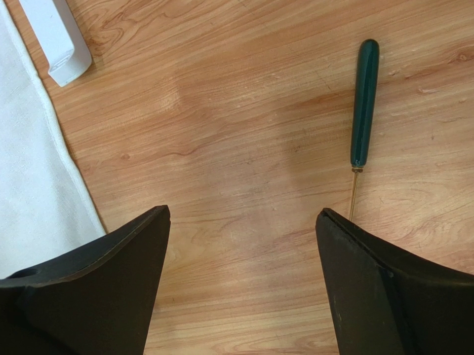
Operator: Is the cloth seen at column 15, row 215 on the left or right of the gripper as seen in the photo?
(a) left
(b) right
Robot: (a) left
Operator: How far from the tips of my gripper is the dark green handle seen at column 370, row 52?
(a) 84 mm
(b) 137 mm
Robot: (b) 137 mm
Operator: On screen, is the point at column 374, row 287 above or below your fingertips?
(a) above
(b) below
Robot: (b) below
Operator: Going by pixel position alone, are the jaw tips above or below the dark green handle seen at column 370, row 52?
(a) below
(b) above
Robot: (a) below
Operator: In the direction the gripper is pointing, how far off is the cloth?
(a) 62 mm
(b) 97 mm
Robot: (b) 97 mm
